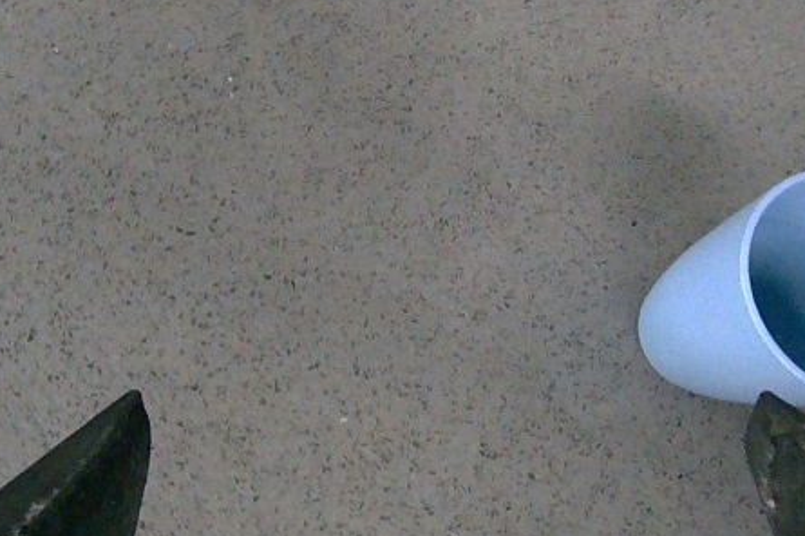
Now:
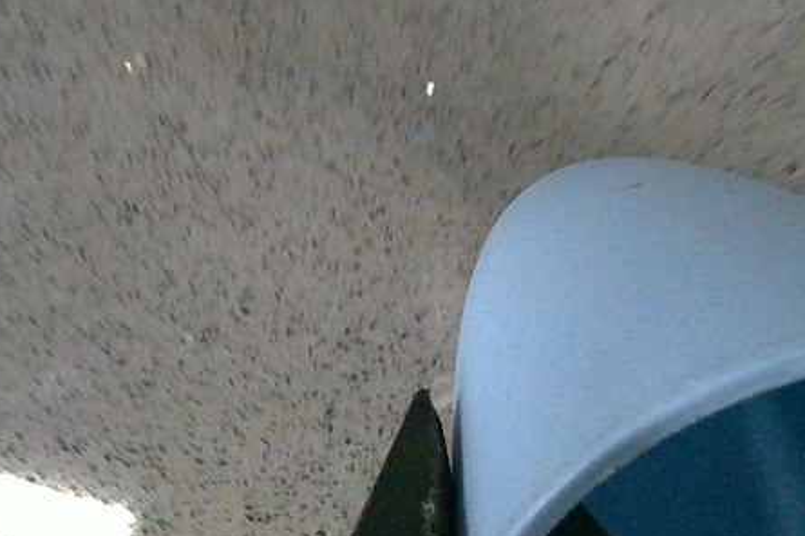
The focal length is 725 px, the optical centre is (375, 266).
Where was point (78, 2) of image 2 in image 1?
[437, 93]
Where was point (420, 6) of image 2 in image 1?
[644, 147]
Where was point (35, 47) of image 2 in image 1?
[404, 111]
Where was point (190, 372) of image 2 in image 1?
[466, 335]
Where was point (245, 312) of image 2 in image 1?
[510, 303]
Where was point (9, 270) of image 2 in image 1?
[355, 240]
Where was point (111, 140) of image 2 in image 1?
[442, 176]
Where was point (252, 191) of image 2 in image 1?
[527, 228]
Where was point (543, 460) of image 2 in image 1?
moved
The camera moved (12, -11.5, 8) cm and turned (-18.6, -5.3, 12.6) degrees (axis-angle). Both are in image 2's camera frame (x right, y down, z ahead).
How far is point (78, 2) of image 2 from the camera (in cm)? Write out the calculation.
Match in image 1: (437, 93)
Lens distortion: small
With the camera's turn undone = (437, 93) rotated by (18.6, 5.3, -12.6) degrees = (445, -209)
Shift in x = 445 - 78 = 367 px
Pixels from centre = 445 - 375 = 70 px
Depth = (focal length * move right - pixels from centre * move ahead) / shift = (725 * 12 - 70 * 8) / 367 = (8700 - 560) / 367 = 8140 / 367 = 22.2 cm
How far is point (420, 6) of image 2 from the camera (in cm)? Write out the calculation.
Match in image 1: (644, 147)
Lens distortion: small
With the camera's turn undone = (644, 147) rotated by (18.6, 5.3, -12.6) degrees = (698, -206)
Shift in x = 698 - 420 = 278 px
Pixels from centre = 698 - 375 = 323 px
Depth = (focal length * move right - pixels from centre * move ahead) / shift = (725 * 12 - 323 * 8) / 278 = (8700 - 2584) / 278 = 6116 / 278 = 22.0 cm
